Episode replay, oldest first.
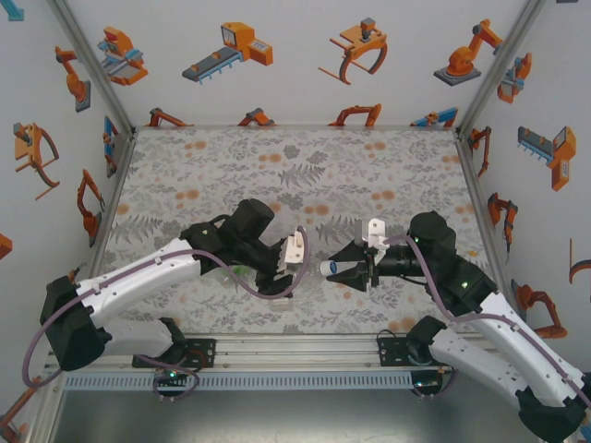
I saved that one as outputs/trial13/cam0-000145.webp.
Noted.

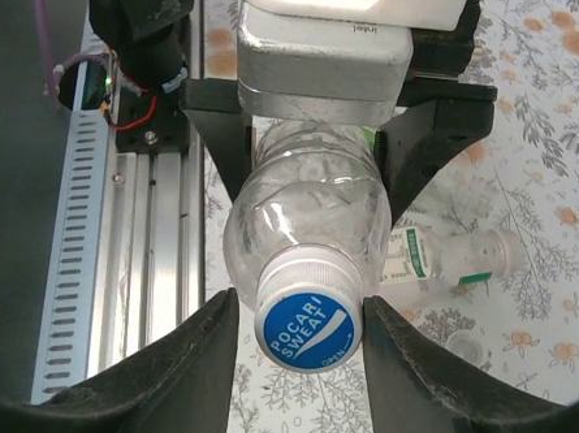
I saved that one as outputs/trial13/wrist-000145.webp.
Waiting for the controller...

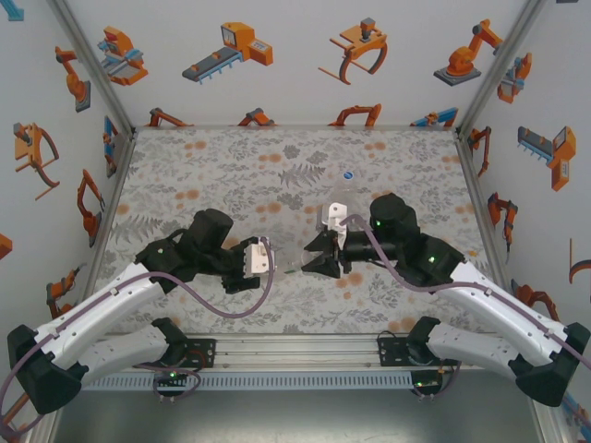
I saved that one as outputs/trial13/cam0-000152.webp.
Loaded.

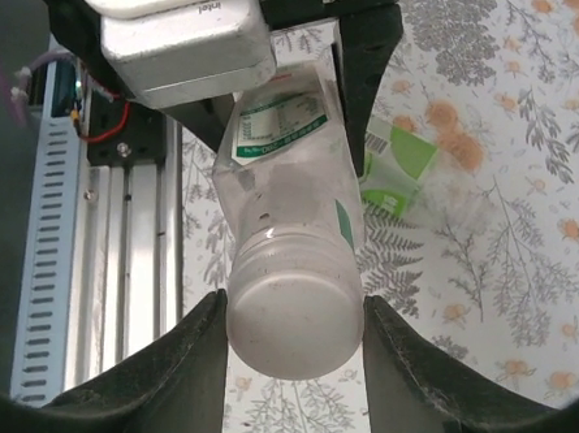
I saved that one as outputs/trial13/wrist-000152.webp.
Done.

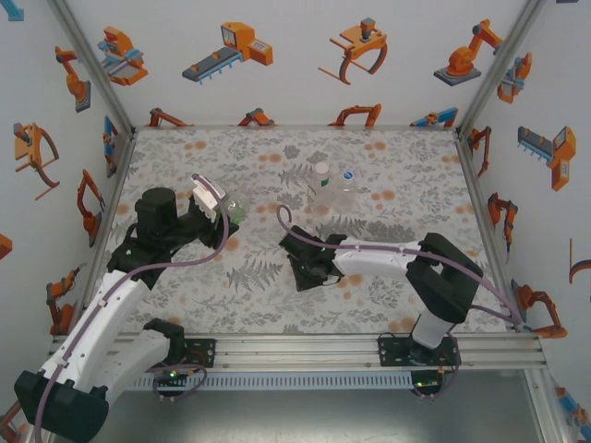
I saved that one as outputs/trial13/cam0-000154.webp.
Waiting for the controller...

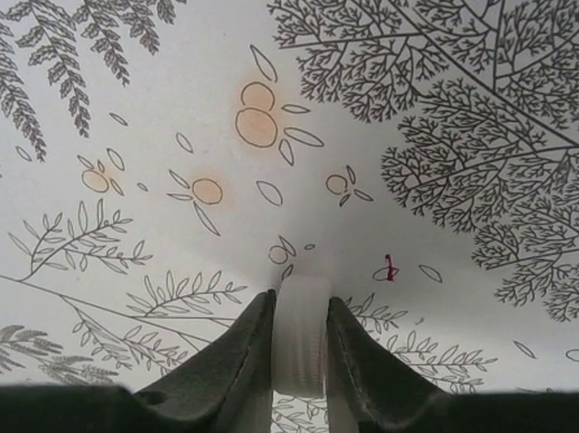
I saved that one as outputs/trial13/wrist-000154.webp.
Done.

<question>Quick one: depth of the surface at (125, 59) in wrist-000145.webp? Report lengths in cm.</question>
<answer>48.9</answer>
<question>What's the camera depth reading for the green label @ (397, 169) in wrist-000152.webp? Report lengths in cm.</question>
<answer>40.0</answer>
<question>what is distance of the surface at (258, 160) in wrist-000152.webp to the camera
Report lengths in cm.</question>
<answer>19.7</answer>
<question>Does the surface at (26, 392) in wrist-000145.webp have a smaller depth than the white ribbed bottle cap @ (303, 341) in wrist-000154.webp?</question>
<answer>No.</answer>
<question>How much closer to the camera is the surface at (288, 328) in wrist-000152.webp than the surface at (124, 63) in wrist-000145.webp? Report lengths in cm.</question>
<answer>35.9</answer>
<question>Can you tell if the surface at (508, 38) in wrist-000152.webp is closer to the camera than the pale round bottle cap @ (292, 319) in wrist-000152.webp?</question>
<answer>No.</answer>
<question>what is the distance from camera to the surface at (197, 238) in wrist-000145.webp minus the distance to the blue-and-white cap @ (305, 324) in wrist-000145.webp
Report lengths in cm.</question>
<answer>32.5</answer>
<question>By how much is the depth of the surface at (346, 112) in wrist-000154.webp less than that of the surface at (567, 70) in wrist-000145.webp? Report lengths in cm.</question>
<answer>44.4</answer>
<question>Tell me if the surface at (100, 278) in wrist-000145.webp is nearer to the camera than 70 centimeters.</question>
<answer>Yes.</answer>
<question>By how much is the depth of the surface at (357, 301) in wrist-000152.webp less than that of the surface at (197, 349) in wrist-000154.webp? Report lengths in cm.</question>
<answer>3.6</answer>
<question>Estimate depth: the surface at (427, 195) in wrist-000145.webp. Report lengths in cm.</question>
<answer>48.2</answer>
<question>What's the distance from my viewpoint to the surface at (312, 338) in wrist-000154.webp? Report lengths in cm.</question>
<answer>13.7</answer>
